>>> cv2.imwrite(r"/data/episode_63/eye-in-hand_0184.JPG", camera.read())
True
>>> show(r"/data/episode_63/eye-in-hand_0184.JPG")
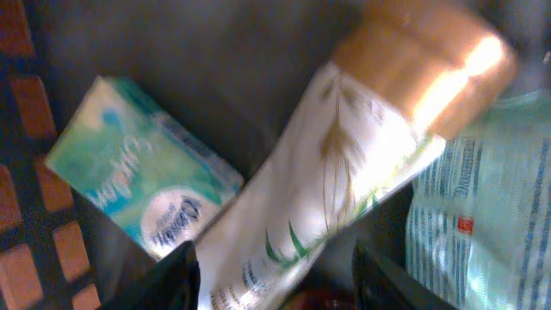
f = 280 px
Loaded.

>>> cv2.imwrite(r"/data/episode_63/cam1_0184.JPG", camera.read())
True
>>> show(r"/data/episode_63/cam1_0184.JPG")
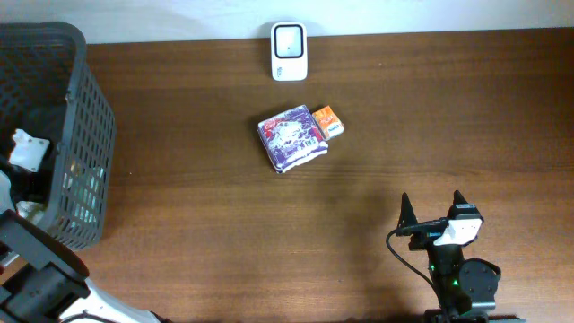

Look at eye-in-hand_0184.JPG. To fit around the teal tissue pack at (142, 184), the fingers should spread 5 centimetres.
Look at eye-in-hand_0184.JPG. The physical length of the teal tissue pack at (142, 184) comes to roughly 7 centimetres.
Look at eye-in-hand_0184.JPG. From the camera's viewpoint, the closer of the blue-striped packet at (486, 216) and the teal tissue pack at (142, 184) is the blue-striped packet.
